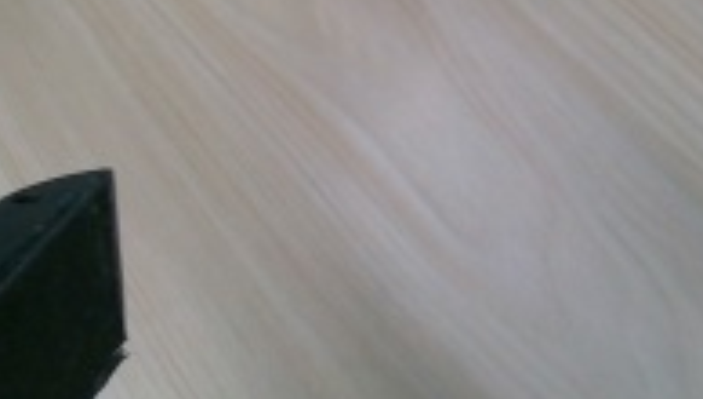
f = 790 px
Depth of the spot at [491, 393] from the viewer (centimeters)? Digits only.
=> 17.8
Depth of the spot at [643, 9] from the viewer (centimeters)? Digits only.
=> 22.2
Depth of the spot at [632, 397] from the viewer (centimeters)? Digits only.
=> 17.5
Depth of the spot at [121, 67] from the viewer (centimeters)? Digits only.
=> 22.6
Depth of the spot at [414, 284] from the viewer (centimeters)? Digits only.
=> 19.0
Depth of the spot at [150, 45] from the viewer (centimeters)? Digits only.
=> 22.8
